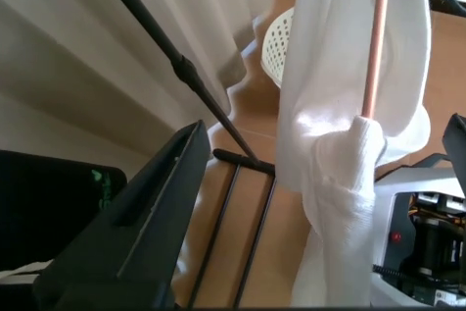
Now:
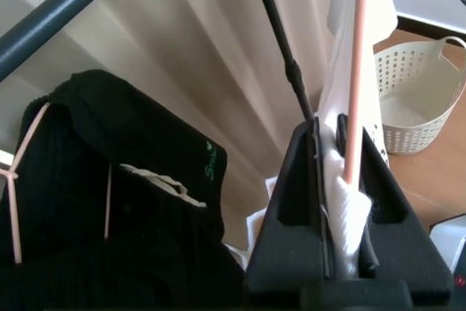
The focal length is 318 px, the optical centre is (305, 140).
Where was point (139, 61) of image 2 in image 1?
out of view
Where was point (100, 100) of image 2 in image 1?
out of view
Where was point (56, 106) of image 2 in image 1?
out of view
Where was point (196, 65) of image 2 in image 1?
[46, 76]
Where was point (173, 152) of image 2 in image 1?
[40, 211]
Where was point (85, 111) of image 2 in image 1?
out of view
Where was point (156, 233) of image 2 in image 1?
out of view
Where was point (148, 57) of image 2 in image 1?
out of view
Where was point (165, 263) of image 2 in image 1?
out of view
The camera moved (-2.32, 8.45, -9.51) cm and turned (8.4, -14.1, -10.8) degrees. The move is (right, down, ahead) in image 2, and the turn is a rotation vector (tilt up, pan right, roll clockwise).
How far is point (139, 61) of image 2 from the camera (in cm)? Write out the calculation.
Same point in image 1: out of view, so can't triangulate
Depth: about 62.0 cm
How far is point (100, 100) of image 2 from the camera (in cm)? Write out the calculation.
Same point in image 1: out of view, so can't triangulate
Depth: about 42.3 cm
